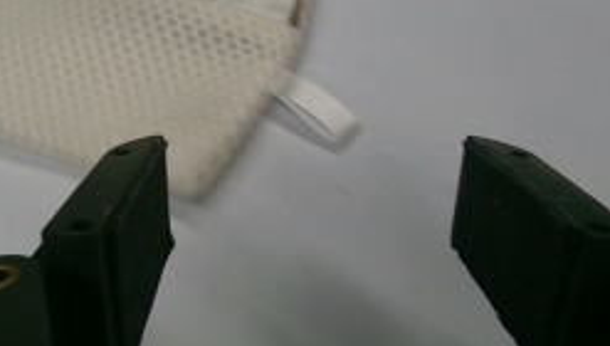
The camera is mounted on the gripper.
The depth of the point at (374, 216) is 5.7 inches.
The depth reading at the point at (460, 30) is 7.0 inches.
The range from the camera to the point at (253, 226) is 5.6 inches.
